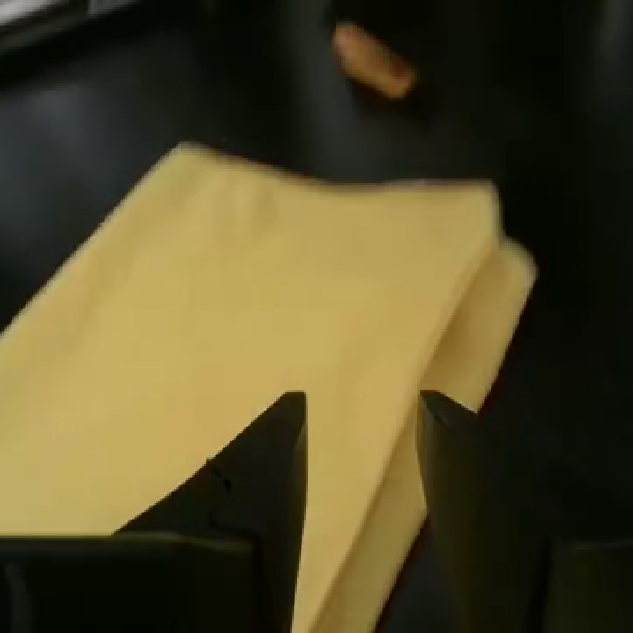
How far left/right must the TCP travel to sit in line with the yellow towel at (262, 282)? No need to be exact. left: 32 millimetres
Compute the depth of the yellow towel in camera coordinates. No need to be exact. 241 millimetres
